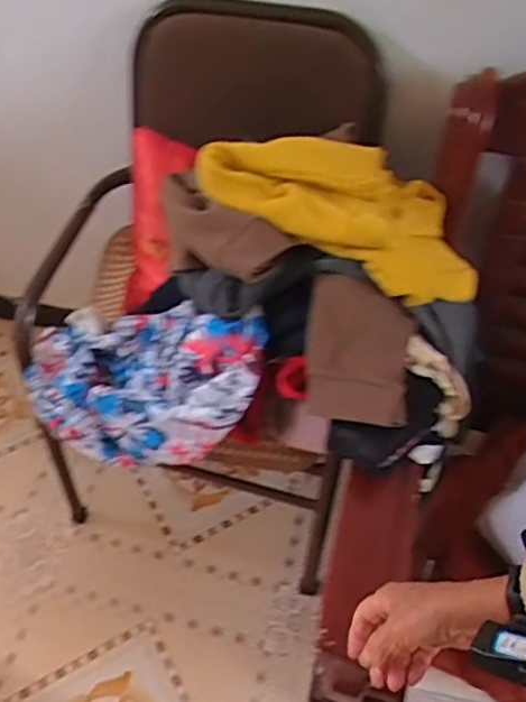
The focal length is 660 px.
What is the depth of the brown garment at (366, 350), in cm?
88.0
